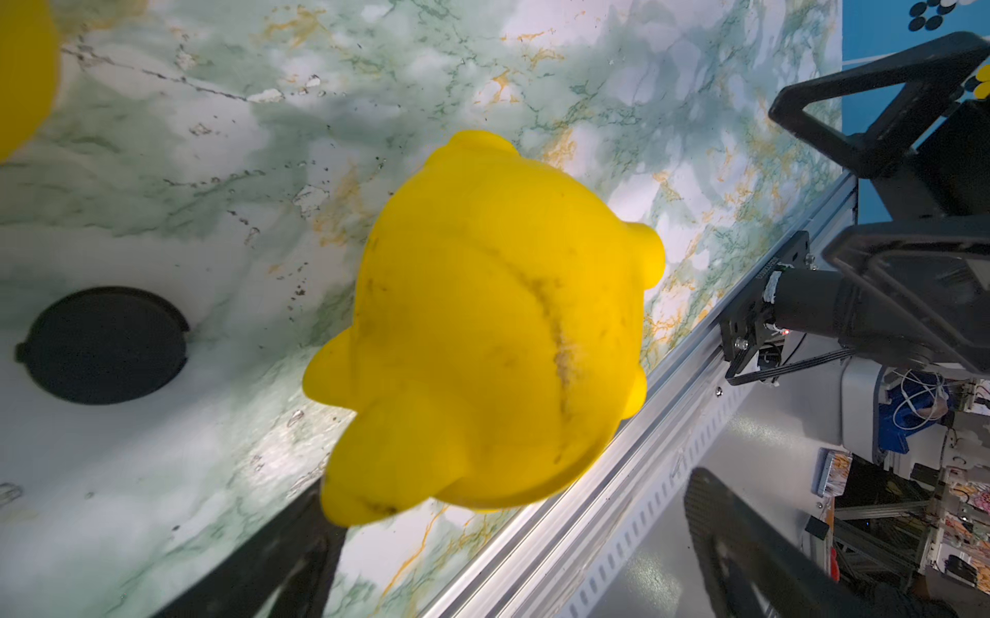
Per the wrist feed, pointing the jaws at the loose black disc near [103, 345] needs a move up.
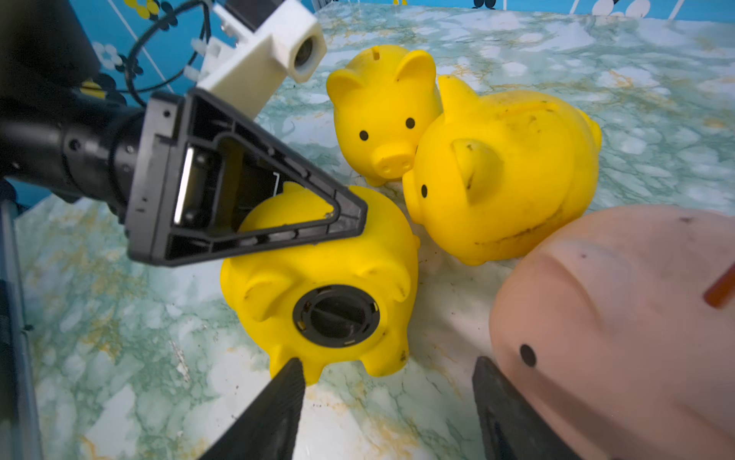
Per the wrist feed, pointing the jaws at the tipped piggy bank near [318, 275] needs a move up.
